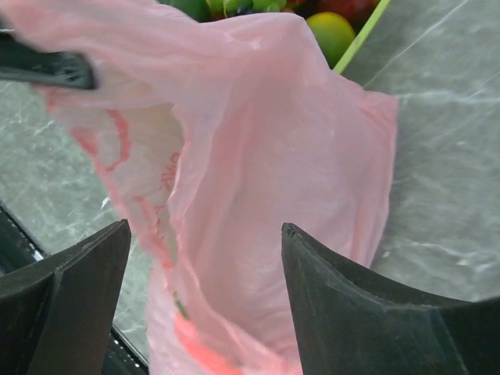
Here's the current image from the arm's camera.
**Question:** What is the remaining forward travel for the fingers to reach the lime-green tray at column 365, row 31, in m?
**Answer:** about 0.280 m

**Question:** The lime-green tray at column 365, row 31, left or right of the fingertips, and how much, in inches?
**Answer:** right: 6.5 in

